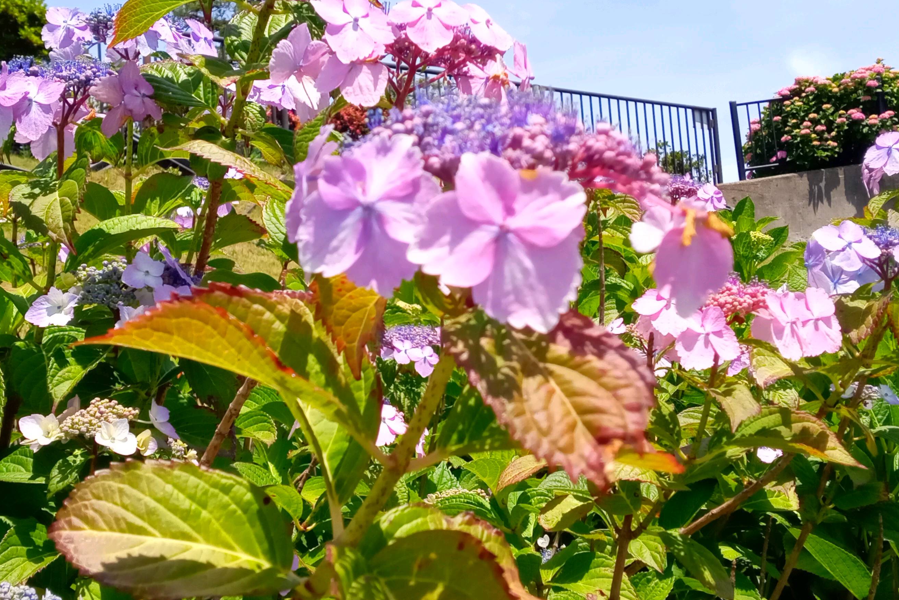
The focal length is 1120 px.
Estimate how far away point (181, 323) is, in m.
0.393
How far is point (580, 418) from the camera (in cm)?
37.1
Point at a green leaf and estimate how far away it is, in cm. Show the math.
Position in the image: (176, 533)
Endpoints: (57, 517), (292, 549)
Size in the image = √((292 - 57)² + (549 - 517)²) = 237 px
Real size ≈ 8.7 cm
Distance from the camera = focal length × real size / size in the image = 1120 × 8.7 / 237 = 41.1 cm
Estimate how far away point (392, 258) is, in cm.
38.1
